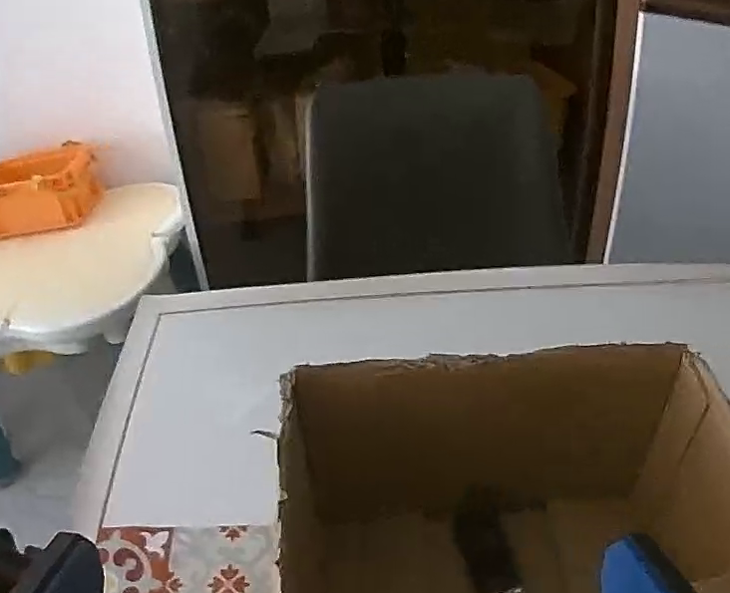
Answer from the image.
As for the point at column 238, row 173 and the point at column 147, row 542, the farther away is the point at column 238, row 173.
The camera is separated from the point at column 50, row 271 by 118.2 centimetres.
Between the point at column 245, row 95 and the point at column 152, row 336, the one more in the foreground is the point at column 152, row 336.
